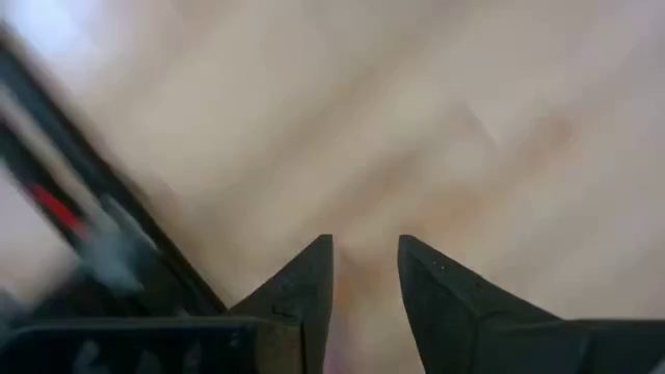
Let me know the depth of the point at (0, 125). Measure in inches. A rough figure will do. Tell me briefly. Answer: The range from the camera to the point at (0, 125) is 13 inches.
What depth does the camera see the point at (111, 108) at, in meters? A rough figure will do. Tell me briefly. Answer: The point at (111, 108) lies at roughly 0.32 meters from the camera.
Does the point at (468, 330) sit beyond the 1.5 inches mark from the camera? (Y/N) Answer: Y
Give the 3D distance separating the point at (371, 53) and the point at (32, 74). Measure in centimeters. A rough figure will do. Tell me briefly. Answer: The real-world distance between the point at (371, 53) and the point at (32, 74) is approximately 34 centimeters.
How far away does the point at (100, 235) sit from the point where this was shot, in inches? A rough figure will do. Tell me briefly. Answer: The distance from the camera to the point at (100, 235) is 12 inches.
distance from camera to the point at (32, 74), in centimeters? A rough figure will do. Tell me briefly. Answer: Looking through the camera, the point at (32, 74) is about 33 centimeters away.
